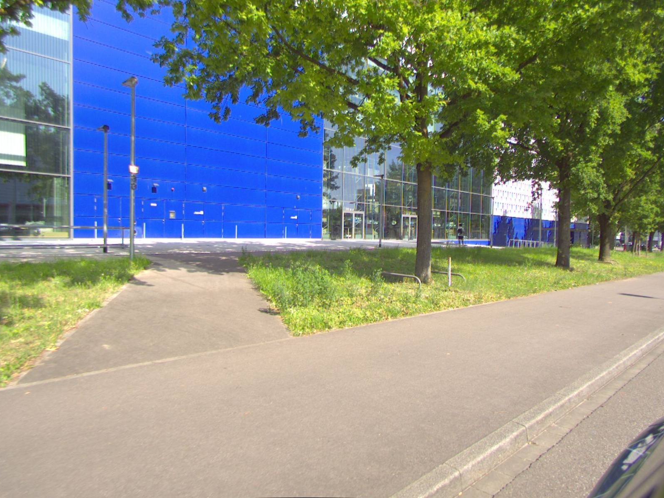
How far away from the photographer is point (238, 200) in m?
25.6

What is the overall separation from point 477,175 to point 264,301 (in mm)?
19714

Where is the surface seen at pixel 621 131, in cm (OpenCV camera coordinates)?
(1074, -422, 1596)

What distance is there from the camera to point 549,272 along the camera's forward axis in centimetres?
1635

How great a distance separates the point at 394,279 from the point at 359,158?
194 inches

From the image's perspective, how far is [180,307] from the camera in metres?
6.32

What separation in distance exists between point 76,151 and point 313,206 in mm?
15711

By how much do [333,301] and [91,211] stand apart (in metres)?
16.8

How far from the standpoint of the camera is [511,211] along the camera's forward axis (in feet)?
181

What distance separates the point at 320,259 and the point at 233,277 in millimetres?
4344

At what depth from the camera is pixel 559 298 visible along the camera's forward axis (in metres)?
10.2

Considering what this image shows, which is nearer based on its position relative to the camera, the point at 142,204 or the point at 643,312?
the point at 643,312

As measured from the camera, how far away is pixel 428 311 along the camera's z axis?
25.4 feet

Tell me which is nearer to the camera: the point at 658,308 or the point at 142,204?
the point at 658,308

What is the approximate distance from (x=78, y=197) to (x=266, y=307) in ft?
55.6

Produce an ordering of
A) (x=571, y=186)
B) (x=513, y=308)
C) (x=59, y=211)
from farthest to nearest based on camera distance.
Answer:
(x=571, y=186), (x=59, y=211), (x=513, y=308)

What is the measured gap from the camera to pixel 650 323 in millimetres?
7797

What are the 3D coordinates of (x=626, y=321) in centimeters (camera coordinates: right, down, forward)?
(538, 127, 790)

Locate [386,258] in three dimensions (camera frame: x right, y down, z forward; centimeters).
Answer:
(212, 36, 1623)

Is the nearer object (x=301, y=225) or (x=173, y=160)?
(x=173, y=160)

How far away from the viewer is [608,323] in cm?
760

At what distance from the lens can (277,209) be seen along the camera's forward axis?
91.5 ft

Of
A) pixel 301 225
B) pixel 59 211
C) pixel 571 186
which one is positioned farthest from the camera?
pixel 301 225
